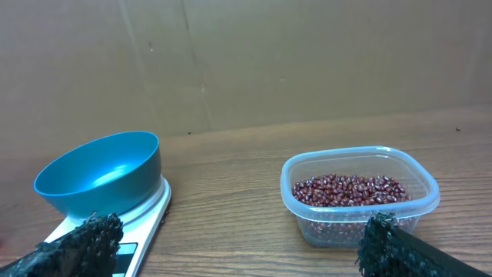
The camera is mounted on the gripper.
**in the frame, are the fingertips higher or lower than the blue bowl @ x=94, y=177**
Lower.

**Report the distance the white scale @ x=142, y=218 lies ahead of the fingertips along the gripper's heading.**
About 19.5 centimeters.

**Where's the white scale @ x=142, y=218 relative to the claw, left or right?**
Left.

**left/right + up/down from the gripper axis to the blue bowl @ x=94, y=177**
25.2 centimeters left, then 16.3 centimeters down.

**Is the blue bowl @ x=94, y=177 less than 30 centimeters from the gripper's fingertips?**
Nope.

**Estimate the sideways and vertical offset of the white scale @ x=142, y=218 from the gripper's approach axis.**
14.3 centimeters left, then 17.6 centimeters down.

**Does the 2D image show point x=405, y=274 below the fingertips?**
Yep.

